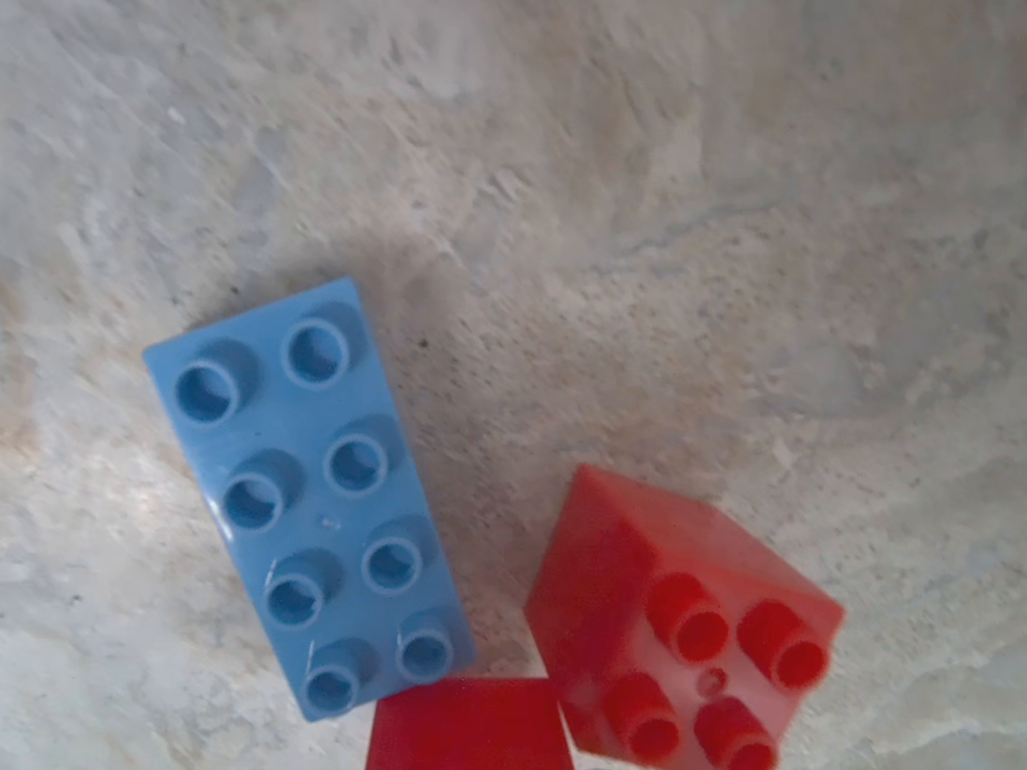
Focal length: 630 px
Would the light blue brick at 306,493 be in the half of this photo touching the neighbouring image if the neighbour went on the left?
Yes.
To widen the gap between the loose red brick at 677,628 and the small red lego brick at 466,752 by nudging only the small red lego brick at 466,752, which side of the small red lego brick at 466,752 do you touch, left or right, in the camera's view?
Right.
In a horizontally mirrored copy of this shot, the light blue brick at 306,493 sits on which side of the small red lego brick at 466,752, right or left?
Right.
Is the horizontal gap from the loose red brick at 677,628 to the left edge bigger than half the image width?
Yes.
